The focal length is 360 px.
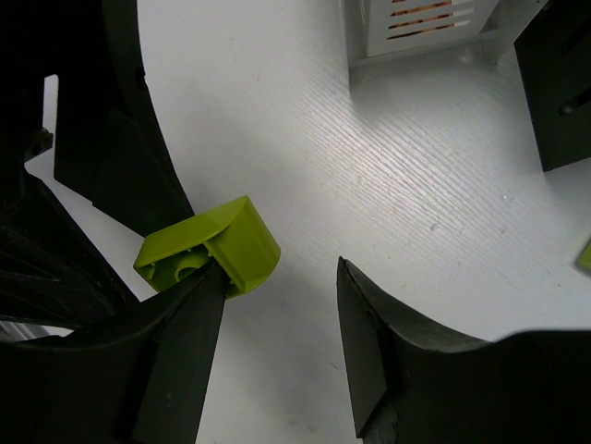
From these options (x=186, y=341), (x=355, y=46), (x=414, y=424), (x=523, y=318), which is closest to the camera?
(x=414, y=424)

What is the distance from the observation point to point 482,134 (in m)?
0.260

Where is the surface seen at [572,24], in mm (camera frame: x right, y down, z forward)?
(148, -108, 191)

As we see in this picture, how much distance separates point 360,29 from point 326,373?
0.265 meters

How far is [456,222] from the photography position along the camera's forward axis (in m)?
0.263

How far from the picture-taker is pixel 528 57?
0.785 ft

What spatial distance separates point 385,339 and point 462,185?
221 mm

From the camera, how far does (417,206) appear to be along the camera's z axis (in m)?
0.268

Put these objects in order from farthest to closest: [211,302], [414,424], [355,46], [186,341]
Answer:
[355,46], [211,302], [186,341], [414,424]

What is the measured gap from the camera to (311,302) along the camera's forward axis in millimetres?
282

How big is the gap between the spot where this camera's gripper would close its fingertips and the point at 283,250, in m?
0.137

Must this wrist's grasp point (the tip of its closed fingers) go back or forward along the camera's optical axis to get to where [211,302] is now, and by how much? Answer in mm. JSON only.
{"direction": "back", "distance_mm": 24}

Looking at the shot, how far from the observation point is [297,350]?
28.4cm

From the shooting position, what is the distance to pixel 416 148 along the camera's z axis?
26.9cm

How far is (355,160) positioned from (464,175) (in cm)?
8.0

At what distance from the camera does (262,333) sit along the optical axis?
0.289 metres

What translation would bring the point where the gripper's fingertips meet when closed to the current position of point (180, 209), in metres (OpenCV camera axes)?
(-0.043, -0.024, 0.005)

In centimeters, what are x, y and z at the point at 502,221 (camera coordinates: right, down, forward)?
(14.8, -0.4, 25.7)

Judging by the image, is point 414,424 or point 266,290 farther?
point 266,290

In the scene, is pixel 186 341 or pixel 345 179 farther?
pixel 345 179

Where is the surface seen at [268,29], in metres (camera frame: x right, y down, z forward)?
(-0.022, -0.161, 0.291)

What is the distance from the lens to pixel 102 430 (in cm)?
6.2

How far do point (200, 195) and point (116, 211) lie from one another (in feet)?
0.455

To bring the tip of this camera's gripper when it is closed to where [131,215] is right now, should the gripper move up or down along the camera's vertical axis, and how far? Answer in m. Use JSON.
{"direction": "up", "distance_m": 0.022}

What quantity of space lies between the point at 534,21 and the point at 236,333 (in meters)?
0.299
